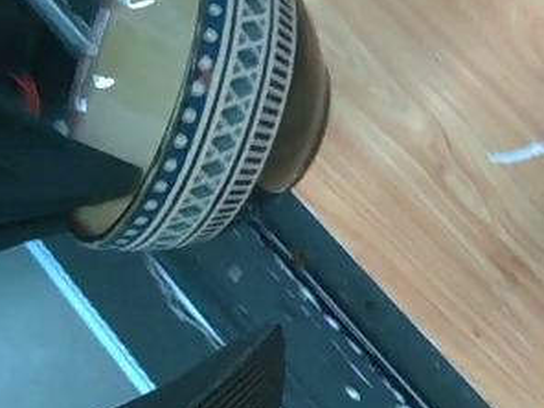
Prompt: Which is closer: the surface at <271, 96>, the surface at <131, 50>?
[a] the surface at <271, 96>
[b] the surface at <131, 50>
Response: [a]

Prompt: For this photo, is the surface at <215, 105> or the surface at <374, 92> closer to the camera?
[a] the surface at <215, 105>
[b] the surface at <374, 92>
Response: [a]

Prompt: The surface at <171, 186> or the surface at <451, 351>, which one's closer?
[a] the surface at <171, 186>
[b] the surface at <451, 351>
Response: [a]

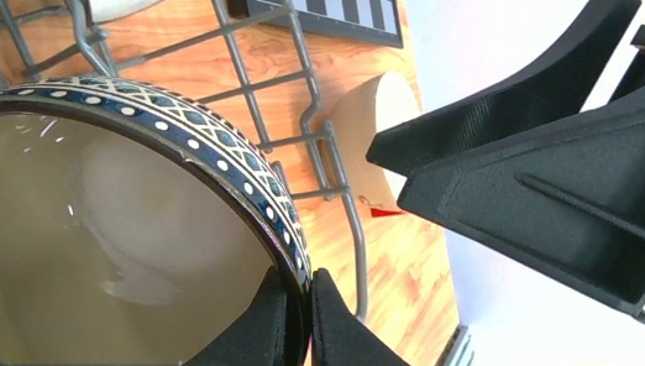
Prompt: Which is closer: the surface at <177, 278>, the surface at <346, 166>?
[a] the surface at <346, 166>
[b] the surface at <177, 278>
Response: [b]

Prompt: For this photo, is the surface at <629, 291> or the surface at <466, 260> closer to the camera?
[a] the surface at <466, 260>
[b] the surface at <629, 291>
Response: [b]

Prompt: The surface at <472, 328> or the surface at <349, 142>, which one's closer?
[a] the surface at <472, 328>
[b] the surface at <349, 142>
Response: [b]

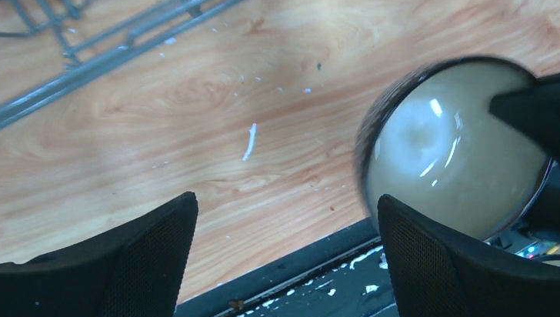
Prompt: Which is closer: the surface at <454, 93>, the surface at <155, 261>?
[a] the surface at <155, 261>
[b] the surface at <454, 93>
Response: [a]

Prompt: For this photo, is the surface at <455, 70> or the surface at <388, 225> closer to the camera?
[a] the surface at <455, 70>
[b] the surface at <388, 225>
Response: [b]

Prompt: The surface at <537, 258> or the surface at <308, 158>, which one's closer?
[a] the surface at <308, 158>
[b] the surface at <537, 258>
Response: [a]

